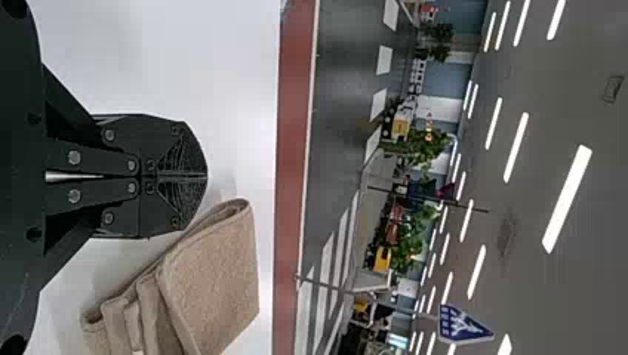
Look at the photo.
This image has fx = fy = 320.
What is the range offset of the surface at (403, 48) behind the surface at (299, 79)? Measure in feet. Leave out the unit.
22.3
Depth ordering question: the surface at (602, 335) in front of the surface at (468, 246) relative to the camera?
Yep.
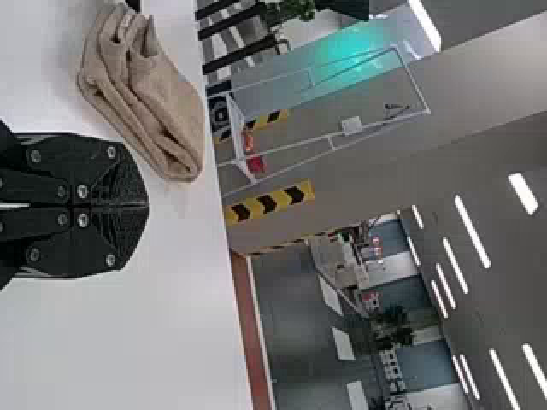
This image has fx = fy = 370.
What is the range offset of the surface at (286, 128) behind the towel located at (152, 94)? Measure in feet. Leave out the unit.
7.1
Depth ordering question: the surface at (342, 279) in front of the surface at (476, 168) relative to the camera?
Nope.
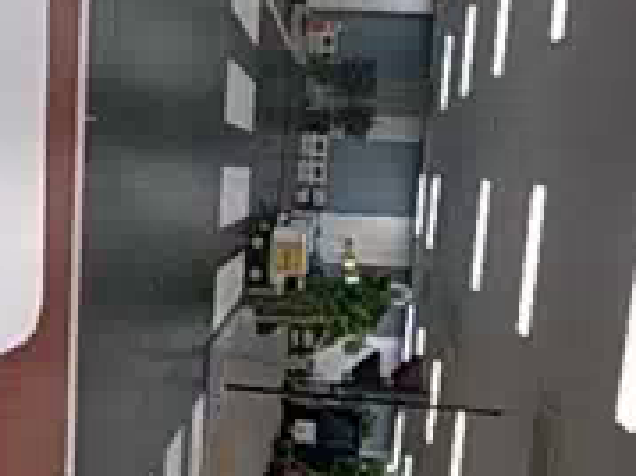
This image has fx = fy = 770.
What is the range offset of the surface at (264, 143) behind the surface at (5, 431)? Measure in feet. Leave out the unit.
23.3
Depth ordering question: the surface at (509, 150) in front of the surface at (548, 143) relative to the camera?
Nope.
